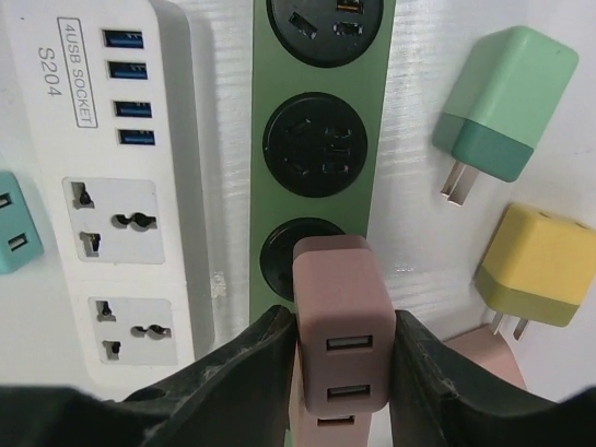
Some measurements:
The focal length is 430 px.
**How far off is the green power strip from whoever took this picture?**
~14.4 cm

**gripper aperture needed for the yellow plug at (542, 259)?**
~4.4 cm

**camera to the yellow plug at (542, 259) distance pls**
~17.6 cm

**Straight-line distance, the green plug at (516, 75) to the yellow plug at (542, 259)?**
~7.6 cm

